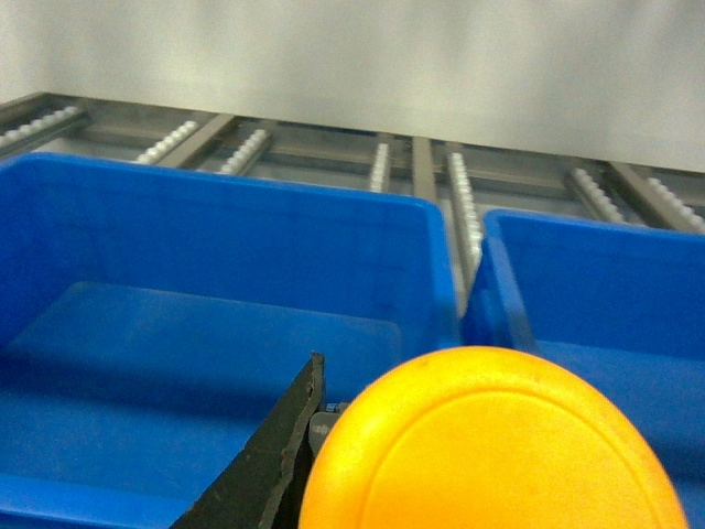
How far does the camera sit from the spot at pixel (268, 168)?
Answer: 41.6 inches
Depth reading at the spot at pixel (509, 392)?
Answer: 2.7 inches
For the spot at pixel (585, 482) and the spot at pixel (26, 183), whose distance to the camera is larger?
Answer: the spot at pixel (26, 183)
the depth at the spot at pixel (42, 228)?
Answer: 18.3 inches
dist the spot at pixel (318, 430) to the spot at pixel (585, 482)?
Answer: 1.7 inches
